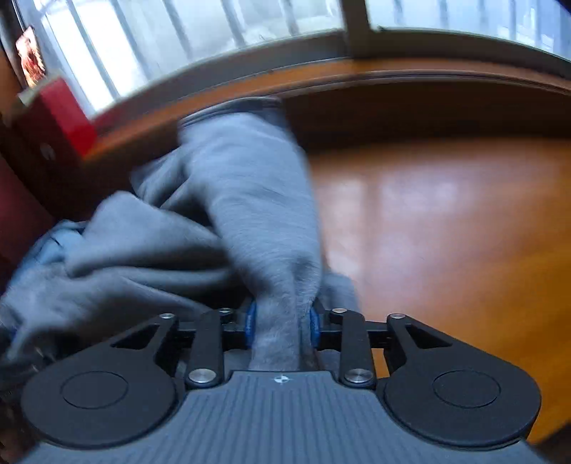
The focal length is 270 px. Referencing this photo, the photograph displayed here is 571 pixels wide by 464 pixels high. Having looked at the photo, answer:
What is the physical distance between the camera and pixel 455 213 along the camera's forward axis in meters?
0.233

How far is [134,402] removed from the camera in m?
0.042

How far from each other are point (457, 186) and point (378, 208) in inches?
4.12

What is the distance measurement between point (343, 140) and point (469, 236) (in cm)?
22.4

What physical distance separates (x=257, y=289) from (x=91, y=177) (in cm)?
49.8

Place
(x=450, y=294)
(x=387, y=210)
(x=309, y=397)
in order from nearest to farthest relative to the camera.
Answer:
(x=309, y=397)
(x=450, y=294)
(x=387, y=210)

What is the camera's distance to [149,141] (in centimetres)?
36.6

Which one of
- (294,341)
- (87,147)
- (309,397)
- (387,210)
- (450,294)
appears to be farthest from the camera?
(87,147)

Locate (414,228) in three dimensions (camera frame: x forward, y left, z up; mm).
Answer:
(235, -119, 16)

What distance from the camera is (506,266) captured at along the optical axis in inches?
7.11

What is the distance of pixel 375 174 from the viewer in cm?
29.8

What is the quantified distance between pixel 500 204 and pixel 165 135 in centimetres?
47.0

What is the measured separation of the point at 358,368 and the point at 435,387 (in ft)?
0.069

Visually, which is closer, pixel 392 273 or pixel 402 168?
pixel 392 273

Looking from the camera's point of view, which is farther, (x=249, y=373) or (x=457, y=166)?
(x=457, y=166)

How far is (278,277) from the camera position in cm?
11.3

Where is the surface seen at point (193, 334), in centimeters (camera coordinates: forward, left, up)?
(8.7, 3.5, -3.2)

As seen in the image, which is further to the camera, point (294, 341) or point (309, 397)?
point (294, 341)

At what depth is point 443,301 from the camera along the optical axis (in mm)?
183

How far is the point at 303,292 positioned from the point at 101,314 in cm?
11.5

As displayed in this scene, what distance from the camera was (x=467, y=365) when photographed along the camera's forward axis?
0.178ft

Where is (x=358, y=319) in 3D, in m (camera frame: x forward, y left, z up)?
(0.093, -0.025, -0.027)

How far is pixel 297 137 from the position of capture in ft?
1.159
